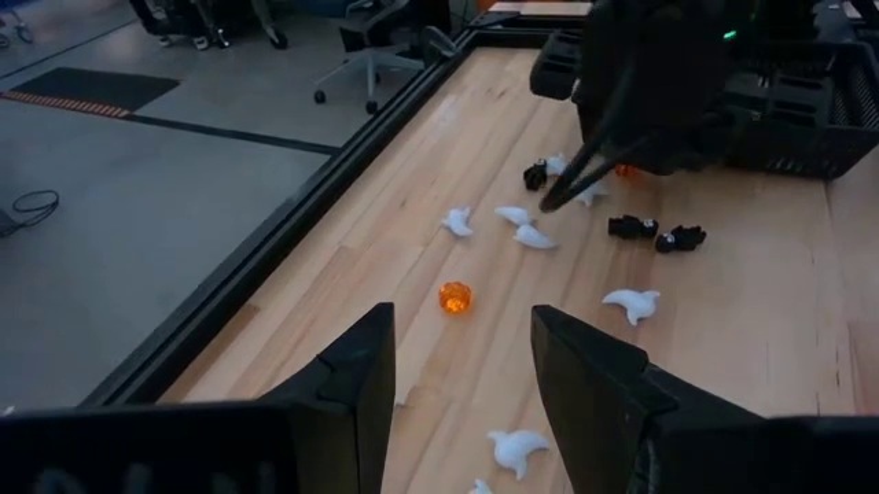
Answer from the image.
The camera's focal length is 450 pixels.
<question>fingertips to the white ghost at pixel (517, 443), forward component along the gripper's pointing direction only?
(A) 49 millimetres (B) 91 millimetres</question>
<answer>(B)</answer>
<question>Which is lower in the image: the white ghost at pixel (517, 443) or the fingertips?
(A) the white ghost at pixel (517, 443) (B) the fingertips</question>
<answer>(A)</answer>
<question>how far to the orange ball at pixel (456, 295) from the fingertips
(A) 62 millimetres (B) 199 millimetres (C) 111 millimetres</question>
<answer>(B)</answer>
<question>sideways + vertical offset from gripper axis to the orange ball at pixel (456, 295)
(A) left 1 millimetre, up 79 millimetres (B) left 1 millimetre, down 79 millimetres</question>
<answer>(B)</answer>
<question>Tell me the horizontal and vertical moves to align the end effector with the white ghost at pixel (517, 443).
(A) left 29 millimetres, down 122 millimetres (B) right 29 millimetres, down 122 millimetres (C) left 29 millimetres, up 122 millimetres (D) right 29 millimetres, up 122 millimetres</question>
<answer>(B)</answer>
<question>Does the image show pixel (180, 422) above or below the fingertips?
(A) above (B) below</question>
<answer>(B)</answer>
